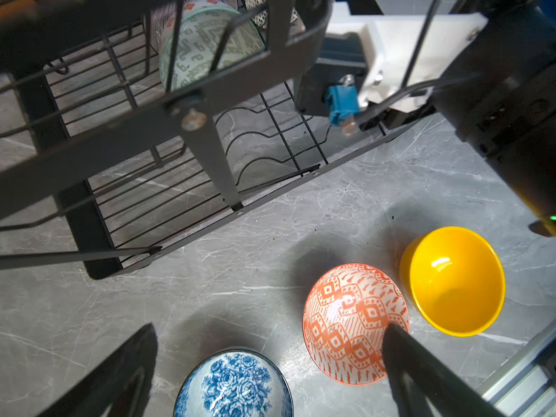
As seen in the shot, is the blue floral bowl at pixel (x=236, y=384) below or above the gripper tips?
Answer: Below
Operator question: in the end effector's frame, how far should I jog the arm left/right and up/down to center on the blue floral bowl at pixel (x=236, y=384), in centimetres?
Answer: Left by 4.0 centimetres, then down by 21.7 centimetres
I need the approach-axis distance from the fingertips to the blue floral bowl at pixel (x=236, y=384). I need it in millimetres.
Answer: 98 millimetres
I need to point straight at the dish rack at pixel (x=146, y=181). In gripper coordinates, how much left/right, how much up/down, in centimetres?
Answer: Left by 16.0 centimetres, then down by 2.5 centimetres
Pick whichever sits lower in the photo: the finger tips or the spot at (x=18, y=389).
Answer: The spot at (x=18, y=389)
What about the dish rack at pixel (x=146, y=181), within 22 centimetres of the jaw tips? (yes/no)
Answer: No
